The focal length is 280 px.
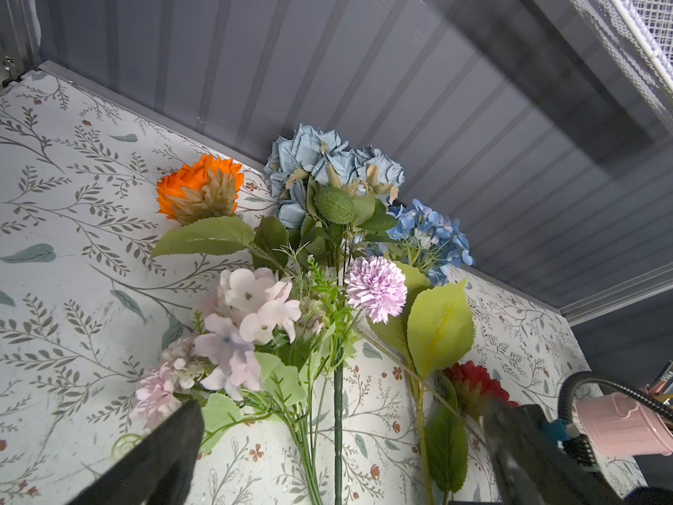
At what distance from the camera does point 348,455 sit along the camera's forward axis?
0.292 meters

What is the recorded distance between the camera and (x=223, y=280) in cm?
20.7

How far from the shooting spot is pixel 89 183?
0.301 metres

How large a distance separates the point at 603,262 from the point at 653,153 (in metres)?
0.285

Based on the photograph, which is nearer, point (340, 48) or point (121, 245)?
point (121, 245)

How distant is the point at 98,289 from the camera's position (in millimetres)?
257

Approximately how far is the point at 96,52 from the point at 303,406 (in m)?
0.474

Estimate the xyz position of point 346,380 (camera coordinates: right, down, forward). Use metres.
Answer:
(0.013, 0.141, 0.333)

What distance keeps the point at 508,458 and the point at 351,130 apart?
0.419 metres

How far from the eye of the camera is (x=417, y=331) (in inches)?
13.47

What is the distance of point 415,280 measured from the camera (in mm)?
361

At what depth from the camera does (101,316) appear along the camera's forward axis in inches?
9.78

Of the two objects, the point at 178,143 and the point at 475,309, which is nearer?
the point at 178,143

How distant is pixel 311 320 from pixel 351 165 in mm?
190

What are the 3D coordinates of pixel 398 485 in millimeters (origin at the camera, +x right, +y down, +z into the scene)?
(67, 233, 301)

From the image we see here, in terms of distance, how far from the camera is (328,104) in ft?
1.325

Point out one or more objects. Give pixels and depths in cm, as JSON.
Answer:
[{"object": "dark green stem", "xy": [337, 437], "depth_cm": 26.2}, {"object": "pink-lilac spray", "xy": [244, 333], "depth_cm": 18.8}, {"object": "red daisy", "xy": [473, 384], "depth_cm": 37.0}]
